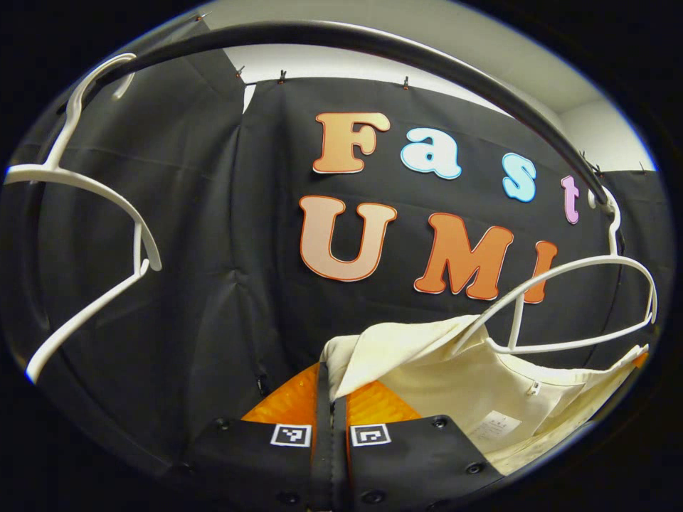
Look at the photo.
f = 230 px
Check whether point (x=391, y=236) lies at a greater depth than point (x=304, y=405).
A. Yes B. No
A. Yes

what's the real distance point (x=304, y=405) to point (x=391, y=236)
A. 112 cm B. 246 cm C. 76 cm D. 166 cm
C. 76 cm

please estimate depth for point (x=413, y=291)
A. 82 cm B. 41 cm C. 29 cm D. 58 cm
A. 82 cm

camera to point (x=373, y=324) distance pls
A. 86 cm B. 42 cm
A. 86 cm

I want to know how far point (x=373, y=324) is from point (x=263, y=166).
A. 86 cm B. 44 cm C. 168 cm
A. 86 cm

Please determine how far apart point (x=413, y=291) and point (x=309, y=193) are.
A. 58 cm B. 34 cm C. 162 cm D. 97 cm
A. 58 cm

